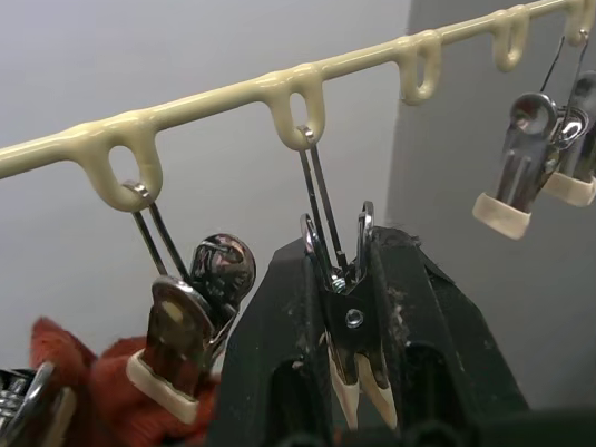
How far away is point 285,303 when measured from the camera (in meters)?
0.078

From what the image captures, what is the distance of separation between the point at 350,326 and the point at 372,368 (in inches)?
0.45

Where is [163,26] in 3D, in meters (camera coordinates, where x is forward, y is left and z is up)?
(0.689, 0.210, 0.309)

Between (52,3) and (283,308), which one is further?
(52,3)

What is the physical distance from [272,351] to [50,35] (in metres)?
0.727

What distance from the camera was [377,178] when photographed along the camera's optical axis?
0.970 meters

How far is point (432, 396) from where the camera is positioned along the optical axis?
64 mm

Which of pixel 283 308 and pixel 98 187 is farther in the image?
pixel 98 187

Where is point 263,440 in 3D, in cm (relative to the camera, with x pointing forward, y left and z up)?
(6.1, 0.5, -3.0)

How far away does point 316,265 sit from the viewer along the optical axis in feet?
0.311

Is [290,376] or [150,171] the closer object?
[290,376]

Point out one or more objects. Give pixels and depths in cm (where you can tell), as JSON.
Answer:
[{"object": "clip", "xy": [347, 312], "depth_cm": 9.6}, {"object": "red sock", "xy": [93, 402]}]

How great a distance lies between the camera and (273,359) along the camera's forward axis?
2.68 inches

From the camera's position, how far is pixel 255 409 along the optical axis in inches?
2.53

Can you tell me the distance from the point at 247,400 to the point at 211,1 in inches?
29.55

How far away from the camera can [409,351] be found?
0.065m

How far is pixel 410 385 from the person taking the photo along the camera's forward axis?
0.065 metres

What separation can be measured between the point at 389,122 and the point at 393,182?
0.440ft
